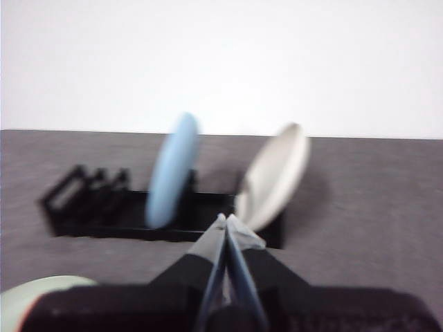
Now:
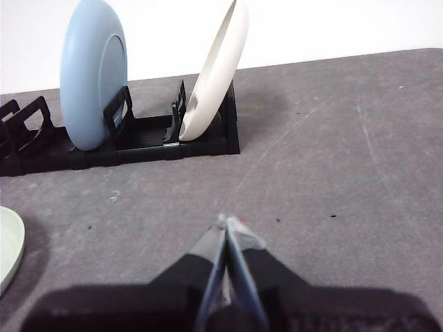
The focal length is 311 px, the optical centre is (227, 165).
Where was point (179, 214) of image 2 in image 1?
hidden
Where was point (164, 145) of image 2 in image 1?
hidden
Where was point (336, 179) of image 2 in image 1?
hidden
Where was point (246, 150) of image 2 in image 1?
[288, 245]
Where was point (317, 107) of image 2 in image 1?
[357, 203]
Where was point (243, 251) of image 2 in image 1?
on the gripper
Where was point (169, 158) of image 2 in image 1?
hidden
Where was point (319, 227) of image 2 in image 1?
out of view
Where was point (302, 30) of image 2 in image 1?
[352, 111]
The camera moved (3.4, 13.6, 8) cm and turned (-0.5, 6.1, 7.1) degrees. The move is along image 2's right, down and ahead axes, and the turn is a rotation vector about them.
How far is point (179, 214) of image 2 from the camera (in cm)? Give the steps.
In image 1: hidden, so can't triangulate
Estimated depth ≈ 33.2 cm
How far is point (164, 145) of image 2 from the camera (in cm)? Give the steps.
In image 1: hidden, so can't triangulate
Estimated depth ≈ 42.3 cm
